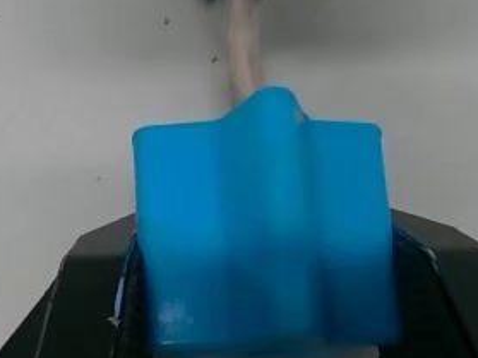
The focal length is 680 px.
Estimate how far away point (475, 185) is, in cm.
10.7
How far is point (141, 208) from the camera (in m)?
0.08
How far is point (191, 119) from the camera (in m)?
0.11
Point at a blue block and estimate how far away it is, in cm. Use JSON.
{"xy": [266, 235], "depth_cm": 7.6}
